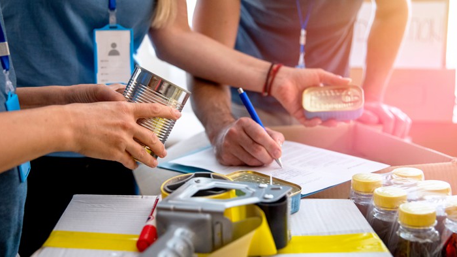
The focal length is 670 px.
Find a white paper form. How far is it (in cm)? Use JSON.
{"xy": [296, 166], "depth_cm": 88.0}
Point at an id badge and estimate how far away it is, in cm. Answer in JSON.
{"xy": [15, 107], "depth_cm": 70.6}
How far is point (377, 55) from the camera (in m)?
1.29
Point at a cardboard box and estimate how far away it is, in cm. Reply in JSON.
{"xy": [376, 152], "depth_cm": 99.2}
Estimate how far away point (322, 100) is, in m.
0.99
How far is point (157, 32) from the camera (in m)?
1.04
